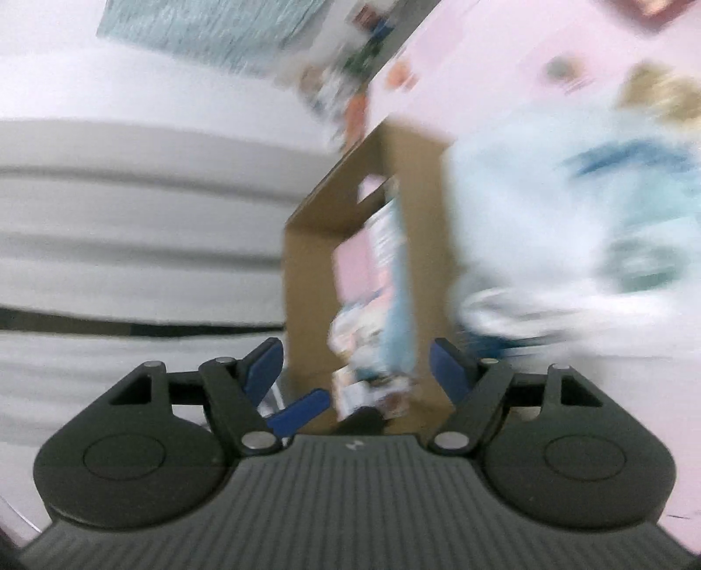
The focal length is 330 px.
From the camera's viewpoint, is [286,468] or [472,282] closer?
[286,468]

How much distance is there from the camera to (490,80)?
0.284m

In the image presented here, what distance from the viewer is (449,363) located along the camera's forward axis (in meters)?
0.098

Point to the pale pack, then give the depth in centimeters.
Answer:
(547, 219), 15.6 centimeters

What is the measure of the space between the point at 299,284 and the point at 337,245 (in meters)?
0.089

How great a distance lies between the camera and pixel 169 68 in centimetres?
138.3

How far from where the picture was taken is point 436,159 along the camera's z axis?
0.905ft

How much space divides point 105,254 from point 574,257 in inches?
72.42

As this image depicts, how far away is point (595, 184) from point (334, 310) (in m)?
0.426

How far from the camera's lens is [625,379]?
128 mm

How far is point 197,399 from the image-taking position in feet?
0.252

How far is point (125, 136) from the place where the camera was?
1.267 m

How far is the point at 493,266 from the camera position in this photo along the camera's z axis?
190 mm

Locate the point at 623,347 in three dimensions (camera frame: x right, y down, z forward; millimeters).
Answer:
(145, 39, 129)

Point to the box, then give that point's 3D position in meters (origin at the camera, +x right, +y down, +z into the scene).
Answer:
[306,262], at (-0.077, -0.022, 0.521)

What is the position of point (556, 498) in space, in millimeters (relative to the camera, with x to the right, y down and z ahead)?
(35, 38, 38)

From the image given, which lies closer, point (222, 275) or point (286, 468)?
point (286, 468)

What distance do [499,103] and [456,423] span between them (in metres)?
0.327
